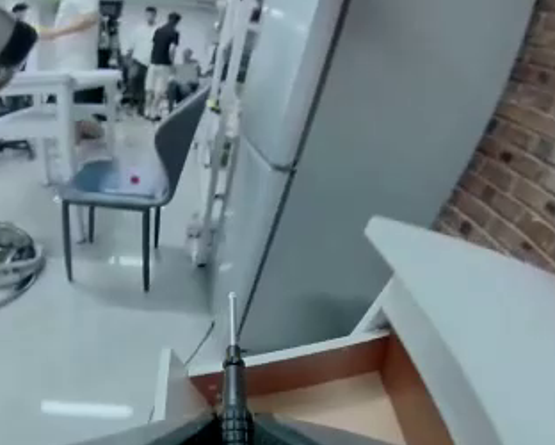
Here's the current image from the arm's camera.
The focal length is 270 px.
How far is the spot at pixel (283, 153) from me, looking through this camera?
1: 55 centimeters 2: 112 centimeters
Answer: 1
in the picture how much farther away the spot at pixel (198, 107) is than the spot at pixel (406, 116)
1: 24 centimeters 2: 37 centimeters 3: 15 centimeters
Answer: 3
Looking at this photo, would you say the spot at pixel (264, 202) is nearer to the camera than the spot at pixel (77, 189)?
1: No 2: Yes
Answer: 2
What's the camera depth reading for the spot at pixel (0, 241)?
1: 51 centimeters 2: 86 centimeters
Answer: 2
Distance of the spot at pixel (372, 202) from the lens?
1: 67 centimeters 2: 235 centimeters 3: 125 centimeters
Answer: 1
how far is it the spot at pixel (77, 189) to the spot at pixel (283, 153)
1: 71 centimeters 2: 41 centimeters
Answer: 1
